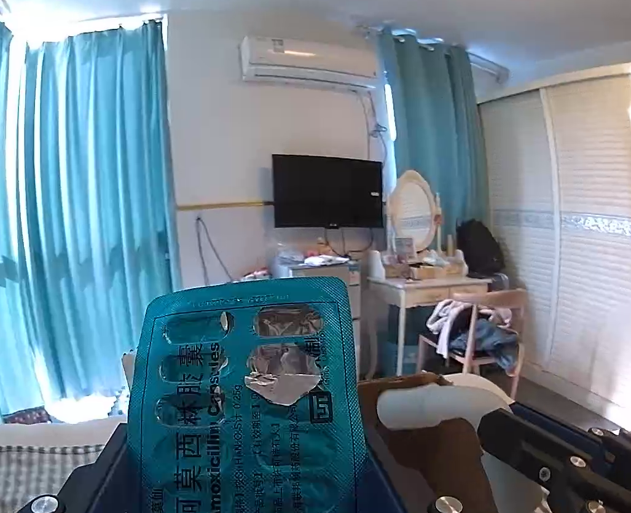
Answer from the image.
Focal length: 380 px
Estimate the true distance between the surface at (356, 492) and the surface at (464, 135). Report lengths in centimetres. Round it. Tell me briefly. About 299 centimetres.
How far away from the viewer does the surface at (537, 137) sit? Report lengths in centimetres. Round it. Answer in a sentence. I'd estimate 222 centimetres.
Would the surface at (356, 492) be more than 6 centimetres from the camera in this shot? Yep.
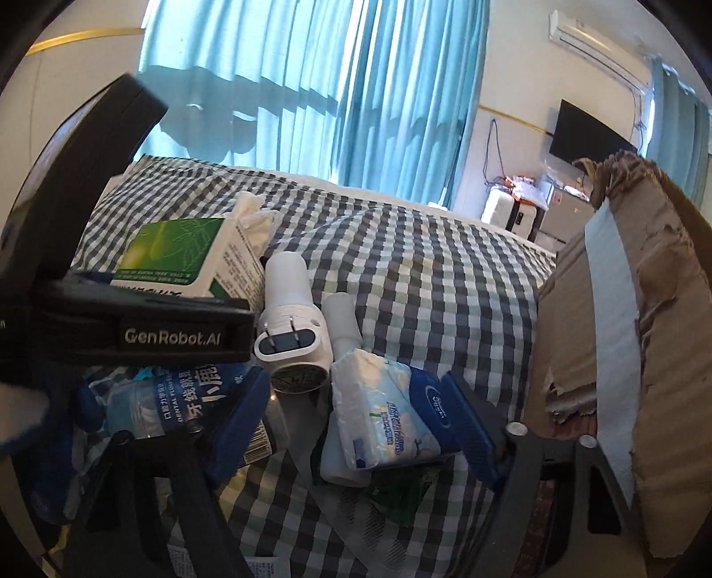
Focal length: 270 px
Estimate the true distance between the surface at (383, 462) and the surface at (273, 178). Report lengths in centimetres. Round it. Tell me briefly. About 36 centimetres.
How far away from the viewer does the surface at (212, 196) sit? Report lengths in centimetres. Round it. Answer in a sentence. I'd estimate 30 centimetres.
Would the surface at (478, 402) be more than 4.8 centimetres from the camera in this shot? Yep.
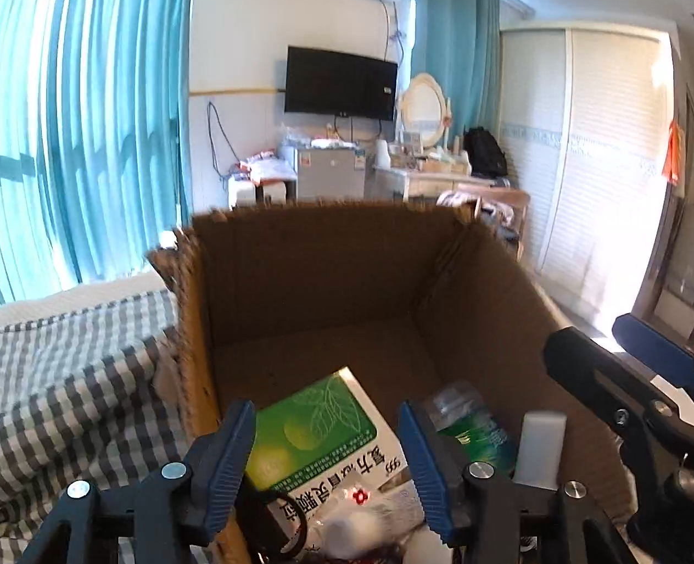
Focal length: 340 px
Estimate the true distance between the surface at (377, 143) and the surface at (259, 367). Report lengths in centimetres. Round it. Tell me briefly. About 205 centimetres.
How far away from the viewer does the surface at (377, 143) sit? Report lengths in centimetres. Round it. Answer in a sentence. I'd estimate 206 centimetres.
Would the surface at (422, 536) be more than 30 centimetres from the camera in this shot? Nope.
